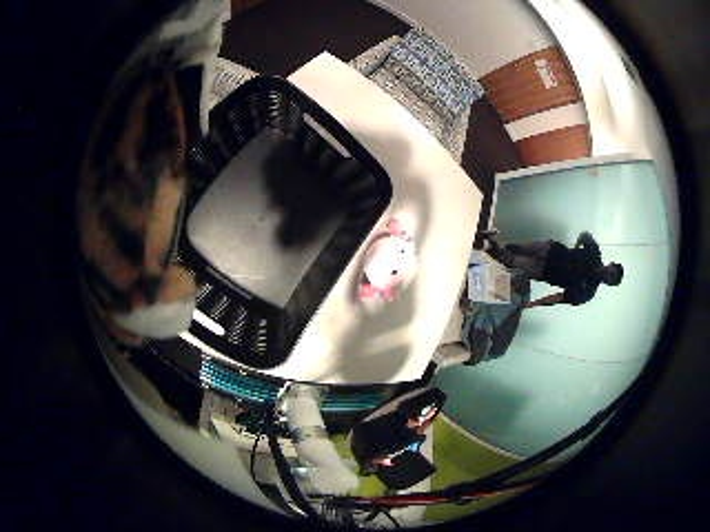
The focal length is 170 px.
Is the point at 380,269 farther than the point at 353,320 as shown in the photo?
No

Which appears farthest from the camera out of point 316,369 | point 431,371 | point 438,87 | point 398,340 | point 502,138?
point 502,138

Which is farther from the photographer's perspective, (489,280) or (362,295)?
(489,280)

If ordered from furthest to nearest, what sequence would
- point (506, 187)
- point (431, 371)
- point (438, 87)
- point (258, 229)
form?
point (506, 187)
point (431, 371)
point (438, 87)
point (258, 229)

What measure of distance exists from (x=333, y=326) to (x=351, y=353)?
0.335 feet

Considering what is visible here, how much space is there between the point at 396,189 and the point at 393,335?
0.414 m

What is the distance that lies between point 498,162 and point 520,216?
1.428 metres

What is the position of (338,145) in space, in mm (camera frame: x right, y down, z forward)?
(-83, -184, 346)

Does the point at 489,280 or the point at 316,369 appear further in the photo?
the point at 489,280

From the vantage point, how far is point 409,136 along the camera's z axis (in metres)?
0.458

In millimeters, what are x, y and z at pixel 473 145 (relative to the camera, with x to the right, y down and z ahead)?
(1554, -1287, 2206)

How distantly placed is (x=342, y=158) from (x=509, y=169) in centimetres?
422.8

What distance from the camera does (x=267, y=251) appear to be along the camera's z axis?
0.278 m

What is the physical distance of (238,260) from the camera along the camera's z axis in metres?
0.250

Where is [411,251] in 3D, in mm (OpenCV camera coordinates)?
(79, 54, 354)

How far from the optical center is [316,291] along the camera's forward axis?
0.759ft

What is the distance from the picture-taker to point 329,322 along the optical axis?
33.8 cm

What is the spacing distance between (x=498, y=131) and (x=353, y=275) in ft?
14.632

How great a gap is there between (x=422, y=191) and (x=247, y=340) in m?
0.538

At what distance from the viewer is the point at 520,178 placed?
6.620 feet

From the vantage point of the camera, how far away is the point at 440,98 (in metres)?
0.964

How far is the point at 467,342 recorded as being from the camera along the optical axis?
103.3 cm

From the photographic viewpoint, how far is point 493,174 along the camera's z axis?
8.140 feet
